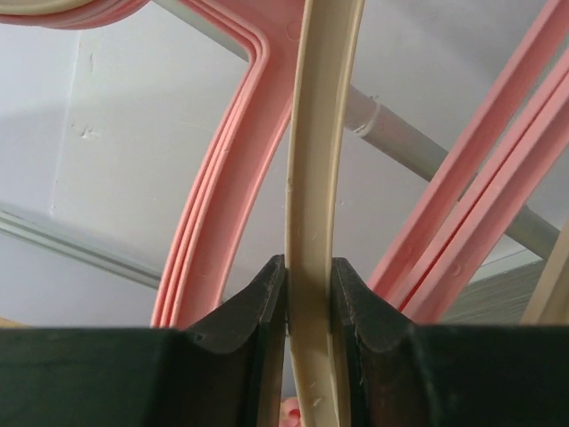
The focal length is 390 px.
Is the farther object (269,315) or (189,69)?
(189,69)

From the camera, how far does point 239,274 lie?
76.5 centimetres

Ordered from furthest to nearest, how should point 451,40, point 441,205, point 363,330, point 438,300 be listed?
point 451,40
point 441,205
point 438,300
point 363,330

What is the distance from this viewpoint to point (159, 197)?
60.6 centimetres

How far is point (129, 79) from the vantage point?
0.432m

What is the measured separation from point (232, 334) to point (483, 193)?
0.127 meters

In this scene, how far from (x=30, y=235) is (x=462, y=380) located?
2.902 feet

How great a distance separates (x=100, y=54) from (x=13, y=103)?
0.571ft

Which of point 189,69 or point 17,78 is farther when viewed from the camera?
point 17,78

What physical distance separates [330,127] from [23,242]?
0.837 m

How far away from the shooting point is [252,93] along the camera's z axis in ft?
0.445

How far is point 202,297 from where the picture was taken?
15.6 cm

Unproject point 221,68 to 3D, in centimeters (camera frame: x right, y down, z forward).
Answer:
(-6.1, -14.5, 39.2)

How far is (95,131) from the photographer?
1.682 ft

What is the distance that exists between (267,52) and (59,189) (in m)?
0.627

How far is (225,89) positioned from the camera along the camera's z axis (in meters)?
0.412

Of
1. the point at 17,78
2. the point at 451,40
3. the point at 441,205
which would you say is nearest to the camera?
the point at 441,205

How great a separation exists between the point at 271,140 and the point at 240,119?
0.52 inches

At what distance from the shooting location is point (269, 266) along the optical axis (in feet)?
0.422

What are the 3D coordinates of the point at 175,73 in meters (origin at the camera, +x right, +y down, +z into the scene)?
(-0.111, -0.145, 0.410)

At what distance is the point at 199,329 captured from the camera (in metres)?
0.079

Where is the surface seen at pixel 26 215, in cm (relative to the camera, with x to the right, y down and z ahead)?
(-47.6, 0.4, 75.1)

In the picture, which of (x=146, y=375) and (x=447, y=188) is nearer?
(x=146, y=375)
